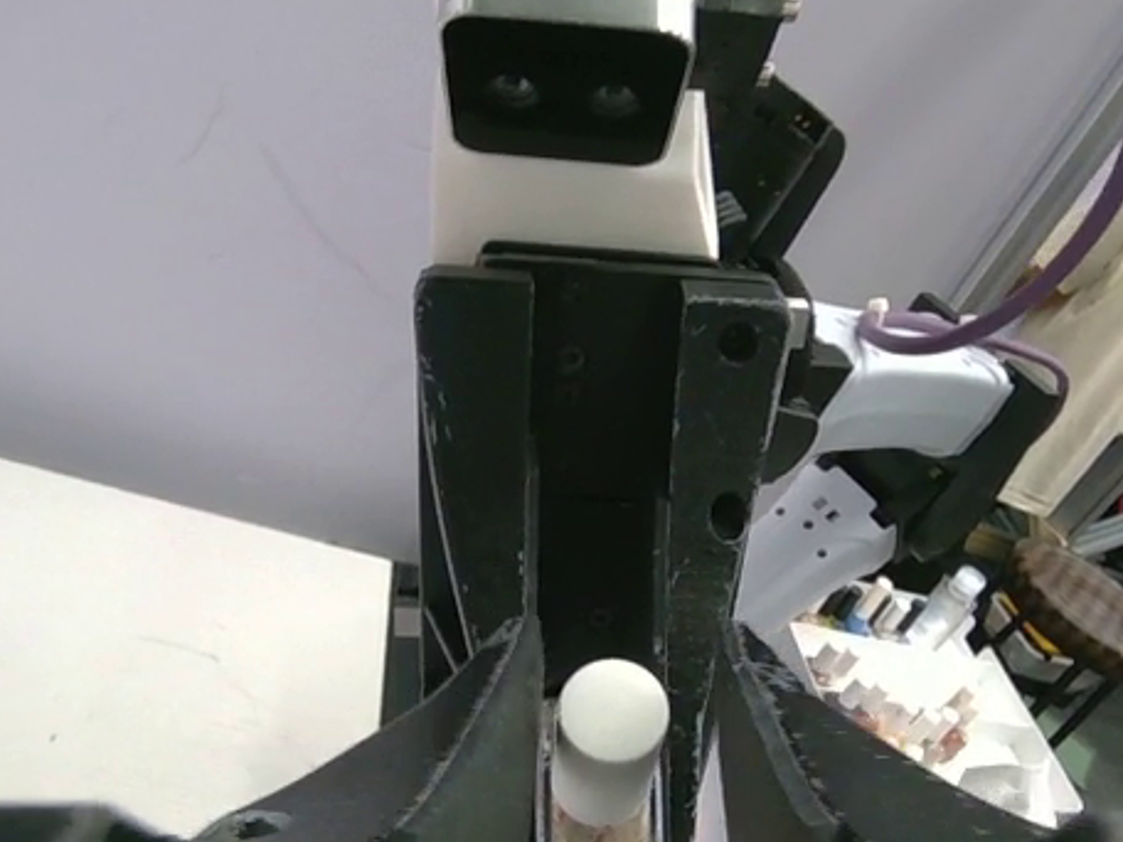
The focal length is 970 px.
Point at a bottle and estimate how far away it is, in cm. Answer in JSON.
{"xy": [951, 601], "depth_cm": 93.5}
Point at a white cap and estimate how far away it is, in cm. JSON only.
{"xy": [611, 700], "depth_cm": 13.7}
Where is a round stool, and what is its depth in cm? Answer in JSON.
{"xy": [1070, 599], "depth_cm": 158.6}
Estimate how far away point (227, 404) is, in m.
0.712
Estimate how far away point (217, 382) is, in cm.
70.0
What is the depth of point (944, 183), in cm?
68.9
